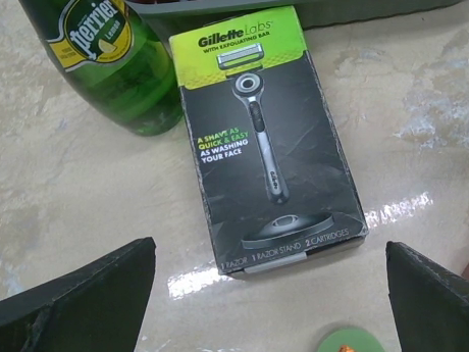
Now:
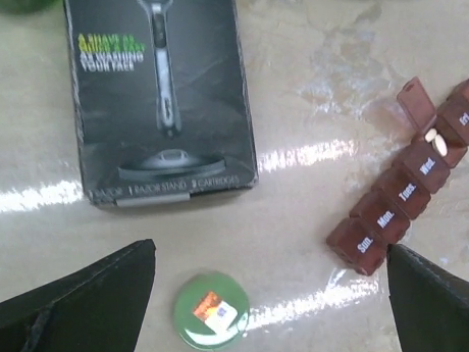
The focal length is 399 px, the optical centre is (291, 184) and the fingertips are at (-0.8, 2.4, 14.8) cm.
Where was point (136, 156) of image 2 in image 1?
[254, 227]
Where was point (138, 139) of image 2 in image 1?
[254, 212]
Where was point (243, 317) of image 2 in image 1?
out of view
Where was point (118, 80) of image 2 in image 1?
[232, 165]
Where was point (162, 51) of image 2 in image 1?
[262, 133]
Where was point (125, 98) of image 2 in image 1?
[239, 179]
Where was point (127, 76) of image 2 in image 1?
[238, 160]
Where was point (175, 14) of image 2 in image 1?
[268, 99]
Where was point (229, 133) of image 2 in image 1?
[332, 189]
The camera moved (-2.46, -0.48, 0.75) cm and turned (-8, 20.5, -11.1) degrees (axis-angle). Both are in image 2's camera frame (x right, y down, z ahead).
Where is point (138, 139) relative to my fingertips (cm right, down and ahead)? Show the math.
Match in image 1: (254, 212)
Lens distortion: small
Without the rotation = (254, 212) rotated by (8, -20.5, 11.1) degrees = (99, 132)
Disparity in x = 99 - 138 = -39 px
Pixels from centre = 99 - 291 = -192 px
Depth = (focal length * move right - pixels from centre * move ahead) / disparity = (399 * (-2.46) - (-192) * 0.75) / (-39) = (-981.54 - (-144)) / (-39) = -837.54 / (-39) = 21.5 cm
Right of the camera = (x - centre x) * depth / focal length = (138 - 291) * 21.5 / 399 = -8.2 cm
Down from the camera = (y - centre y) * depth / focal length = (139 - 184) * 21.5 / 399 = -2.4 cm
From the fingertips = (right, down, depth) - fingertips = (-8.2, -2.4, 21.5) - (-0.8, 2.4, 14.8) = (-7.4, -4.8, 6.7) cm
Would the fingertips close on that exact spot? no
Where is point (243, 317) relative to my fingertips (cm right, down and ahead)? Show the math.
Match in image 1: out of view, so can't triangulate
Estimated depth ≈ 26.6 cm
Right of the camera = (x - centre x) * depth / focal length = (243 - 291) * 26.6 / 399 = -3.2 cm
Down from the camera = (y - centre y) * depth / focal length = (317 - 184) * 26.6 / 399 = 8.9 cm
From the fingertips = (right, down, depth) - fingertips = (-3.2, 8.9, 26.6) - (-0.8, 2.4, 14.8) = (-2.4, 6.5, 11.8) cm
Would the fingertips close on that exact spot? no
